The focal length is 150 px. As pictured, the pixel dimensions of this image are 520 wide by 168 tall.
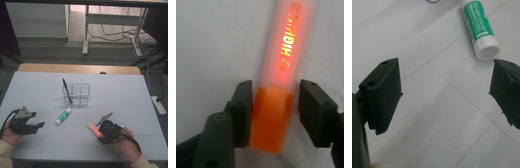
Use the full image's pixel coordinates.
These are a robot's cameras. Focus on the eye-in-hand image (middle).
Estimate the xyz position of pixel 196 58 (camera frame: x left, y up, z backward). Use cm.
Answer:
(4.8, 1.9, -11.6)

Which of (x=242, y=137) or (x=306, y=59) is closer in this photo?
(x=242, y=137)

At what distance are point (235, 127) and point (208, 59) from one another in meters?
0.065

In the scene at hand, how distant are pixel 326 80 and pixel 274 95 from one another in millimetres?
51

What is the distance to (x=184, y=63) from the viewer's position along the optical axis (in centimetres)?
11.6

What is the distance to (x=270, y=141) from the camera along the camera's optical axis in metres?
0.082

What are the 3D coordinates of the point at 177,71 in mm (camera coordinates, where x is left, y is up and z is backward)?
(62, 10, -116)

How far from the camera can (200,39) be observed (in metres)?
0.116

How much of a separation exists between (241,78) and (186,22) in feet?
0.201

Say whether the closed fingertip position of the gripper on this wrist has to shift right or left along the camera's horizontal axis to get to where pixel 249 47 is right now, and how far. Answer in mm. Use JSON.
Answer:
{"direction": "left", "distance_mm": 19}

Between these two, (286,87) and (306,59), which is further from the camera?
(306,59)

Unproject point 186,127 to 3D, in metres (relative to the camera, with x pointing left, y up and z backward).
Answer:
(0.055, -0.033, -0.114)

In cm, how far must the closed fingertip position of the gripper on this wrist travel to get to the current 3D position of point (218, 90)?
4.2

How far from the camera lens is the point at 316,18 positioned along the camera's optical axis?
11.4cm

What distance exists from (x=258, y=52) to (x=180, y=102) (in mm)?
69

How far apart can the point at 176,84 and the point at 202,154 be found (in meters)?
0.083

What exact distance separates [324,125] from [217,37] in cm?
9.5

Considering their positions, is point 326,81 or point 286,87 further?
point 326,81

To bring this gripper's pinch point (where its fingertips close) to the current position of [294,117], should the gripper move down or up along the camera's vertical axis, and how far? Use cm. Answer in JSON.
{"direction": "down", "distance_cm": 1.8}

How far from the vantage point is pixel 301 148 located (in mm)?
110

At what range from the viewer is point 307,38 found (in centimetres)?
11.3

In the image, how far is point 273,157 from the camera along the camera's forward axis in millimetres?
111

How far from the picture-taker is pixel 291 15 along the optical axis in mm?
99

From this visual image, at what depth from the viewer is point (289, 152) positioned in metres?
0.110

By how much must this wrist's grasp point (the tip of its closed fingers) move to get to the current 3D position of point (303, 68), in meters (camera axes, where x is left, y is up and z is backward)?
(-0.021, 0.018, 0.000)
